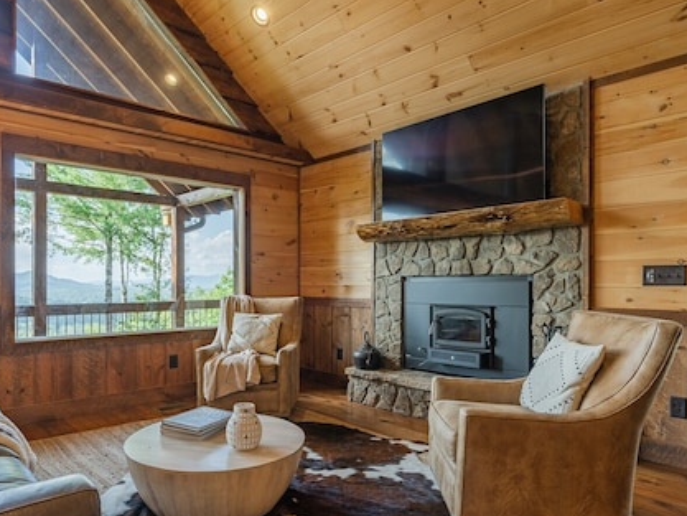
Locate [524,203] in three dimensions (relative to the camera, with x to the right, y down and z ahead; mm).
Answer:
(1207, -357, 3465)

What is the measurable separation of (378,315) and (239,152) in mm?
2118

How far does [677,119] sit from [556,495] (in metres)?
2.38

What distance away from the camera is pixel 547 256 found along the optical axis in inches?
141

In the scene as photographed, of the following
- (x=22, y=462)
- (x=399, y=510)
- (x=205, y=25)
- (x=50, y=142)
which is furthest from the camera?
(x=205, y=25)

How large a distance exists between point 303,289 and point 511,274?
2378 millimetres

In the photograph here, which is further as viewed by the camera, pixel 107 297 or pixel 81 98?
pixel 107 297

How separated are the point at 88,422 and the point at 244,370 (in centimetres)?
129

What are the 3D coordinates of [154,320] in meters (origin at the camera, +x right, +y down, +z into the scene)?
(-1.93, 0.64, 4.75)

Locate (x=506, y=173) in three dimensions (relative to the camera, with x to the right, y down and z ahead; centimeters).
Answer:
(114, -59, 366)

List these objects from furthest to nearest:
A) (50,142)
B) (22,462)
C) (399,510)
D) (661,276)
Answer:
1. (50,142)
2. (661,276)
3. (399,510)
4. (22,462)

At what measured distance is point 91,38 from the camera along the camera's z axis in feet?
13.4

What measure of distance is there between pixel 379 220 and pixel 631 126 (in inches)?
80.3

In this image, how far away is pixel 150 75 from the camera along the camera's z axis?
14.4 feet

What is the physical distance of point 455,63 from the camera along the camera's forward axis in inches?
147

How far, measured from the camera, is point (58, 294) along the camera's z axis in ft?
13.9

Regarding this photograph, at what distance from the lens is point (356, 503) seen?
7.46 feet

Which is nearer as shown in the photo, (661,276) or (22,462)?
(22,462)

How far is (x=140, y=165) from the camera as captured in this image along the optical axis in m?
4.24

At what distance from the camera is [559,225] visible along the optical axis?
344 cm

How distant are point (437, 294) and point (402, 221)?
68 centimetres

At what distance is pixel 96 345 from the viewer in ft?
12.9
